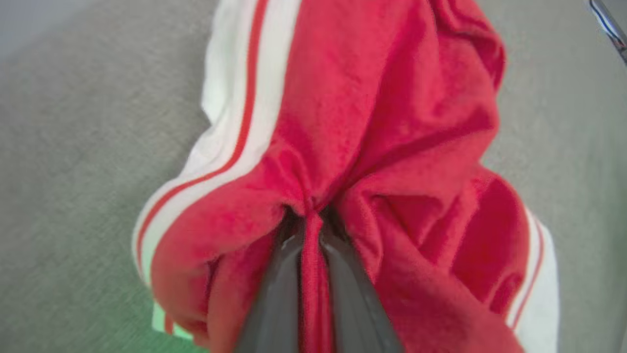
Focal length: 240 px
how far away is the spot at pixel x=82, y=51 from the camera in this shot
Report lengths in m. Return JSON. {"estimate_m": 0.114}
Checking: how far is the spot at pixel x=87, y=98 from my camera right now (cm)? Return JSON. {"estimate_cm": 11.1}
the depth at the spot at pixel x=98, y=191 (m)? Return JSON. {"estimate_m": 0.105}
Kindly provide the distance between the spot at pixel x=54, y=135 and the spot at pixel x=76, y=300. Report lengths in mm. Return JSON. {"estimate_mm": 73}
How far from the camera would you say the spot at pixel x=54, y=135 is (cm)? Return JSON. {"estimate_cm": 10.4}
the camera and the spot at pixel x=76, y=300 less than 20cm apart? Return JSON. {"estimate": true}
